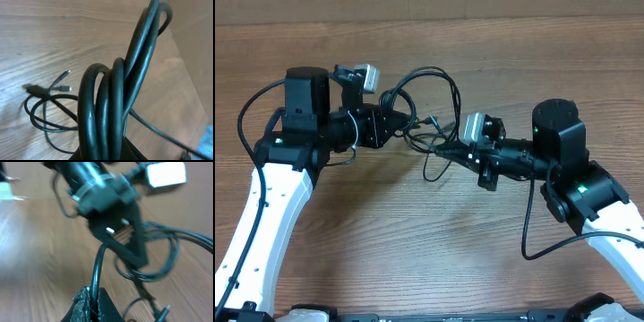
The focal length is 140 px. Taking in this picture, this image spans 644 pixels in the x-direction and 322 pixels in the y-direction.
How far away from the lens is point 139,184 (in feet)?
0.64

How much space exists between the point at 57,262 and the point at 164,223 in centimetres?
56.1

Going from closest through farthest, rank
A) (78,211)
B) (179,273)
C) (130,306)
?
(78,211)
(130,306)
(179,273)

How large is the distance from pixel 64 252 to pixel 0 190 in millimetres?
2977

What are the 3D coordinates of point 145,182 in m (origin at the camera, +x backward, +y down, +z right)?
(-0.182, -0.073, 0.048)

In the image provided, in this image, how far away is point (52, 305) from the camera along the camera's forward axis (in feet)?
1.17

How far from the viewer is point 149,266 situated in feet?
1.70

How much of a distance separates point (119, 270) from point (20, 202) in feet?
2.11

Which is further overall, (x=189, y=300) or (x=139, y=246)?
(x=189, y=300)

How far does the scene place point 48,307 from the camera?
0.35m

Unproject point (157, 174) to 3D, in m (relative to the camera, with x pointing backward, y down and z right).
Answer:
(-0.170, -0.078, 0.059)

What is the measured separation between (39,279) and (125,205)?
36.0 cm

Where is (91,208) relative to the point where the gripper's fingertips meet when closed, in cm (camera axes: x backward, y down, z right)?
(-5.5, -6.9, -0.9)

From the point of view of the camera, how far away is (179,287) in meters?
0.47

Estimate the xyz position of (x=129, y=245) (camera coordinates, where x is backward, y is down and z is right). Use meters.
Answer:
(-0.184, 0.004, 0.029)

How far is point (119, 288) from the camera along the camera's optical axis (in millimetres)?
429

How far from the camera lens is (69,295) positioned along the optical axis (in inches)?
15.19

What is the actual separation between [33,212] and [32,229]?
13.9 centimetres

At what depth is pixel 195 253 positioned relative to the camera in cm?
59.3

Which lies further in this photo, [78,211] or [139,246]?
[139,246]

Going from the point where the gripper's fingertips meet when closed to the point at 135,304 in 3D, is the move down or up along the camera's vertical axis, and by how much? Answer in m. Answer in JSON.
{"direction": "down", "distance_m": 0.137}

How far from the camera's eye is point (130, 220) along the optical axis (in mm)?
173

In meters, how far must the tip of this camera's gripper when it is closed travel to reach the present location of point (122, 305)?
0.33

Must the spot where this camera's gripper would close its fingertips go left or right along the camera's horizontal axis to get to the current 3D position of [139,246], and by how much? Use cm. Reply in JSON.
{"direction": "right", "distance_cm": 4.7}

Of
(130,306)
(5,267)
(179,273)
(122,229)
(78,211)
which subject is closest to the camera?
(78,211)

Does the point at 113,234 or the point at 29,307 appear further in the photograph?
the point at 29,307

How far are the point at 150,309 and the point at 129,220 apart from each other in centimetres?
31.7
